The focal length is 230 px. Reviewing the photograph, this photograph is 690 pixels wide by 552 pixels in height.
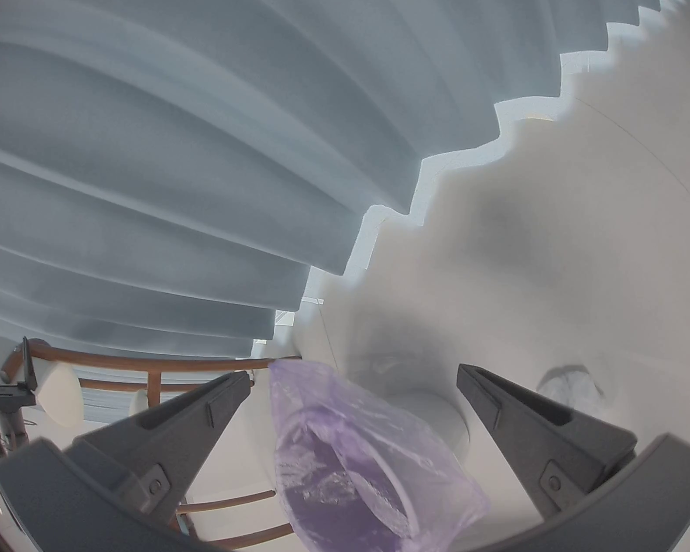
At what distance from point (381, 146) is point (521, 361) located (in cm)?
41.5

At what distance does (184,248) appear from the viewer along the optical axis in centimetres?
39.8

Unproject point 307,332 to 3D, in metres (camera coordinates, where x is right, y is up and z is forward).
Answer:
(-0.111, -0.165, 0.647)

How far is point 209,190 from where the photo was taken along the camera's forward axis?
0.30 metres

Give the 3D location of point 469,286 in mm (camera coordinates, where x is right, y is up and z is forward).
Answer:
(217, -19, 360)

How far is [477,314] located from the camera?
1.125 feet

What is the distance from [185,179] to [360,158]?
0.27 m

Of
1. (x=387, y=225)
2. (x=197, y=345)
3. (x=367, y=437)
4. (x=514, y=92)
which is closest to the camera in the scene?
(x=367, y=437)

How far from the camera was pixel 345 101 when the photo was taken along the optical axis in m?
0.27

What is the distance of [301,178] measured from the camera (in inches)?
15.69

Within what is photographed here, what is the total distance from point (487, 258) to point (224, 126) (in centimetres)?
47.5

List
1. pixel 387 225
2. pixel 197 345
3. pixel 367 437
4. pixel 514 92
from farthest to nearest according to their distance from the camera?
pixel 197 345, pixel 387 225, pixel 514 92, pixel 367 437

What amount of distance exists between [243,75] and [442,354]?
49.6 centimetres

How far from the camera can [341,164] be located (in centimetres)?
31.3

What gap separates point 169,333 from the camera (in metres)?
0.58

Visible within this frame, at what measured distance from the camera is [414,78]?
0.25 m

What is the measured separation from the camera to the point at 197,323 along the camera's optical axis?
54.8 cm

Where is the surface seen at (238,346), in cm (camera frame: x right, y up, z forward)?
(-39.0, -26.0, 76.9)

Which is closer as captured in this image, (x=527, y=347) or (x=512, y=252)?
(x=527, y=347)

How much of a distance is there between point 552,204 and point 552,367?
25.4 centimetres

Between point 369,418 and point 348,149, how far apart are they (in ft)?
1.10

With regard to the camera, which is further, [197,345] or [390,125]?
[197,345]

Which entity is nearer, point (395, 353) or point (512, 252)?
point (512, 252)
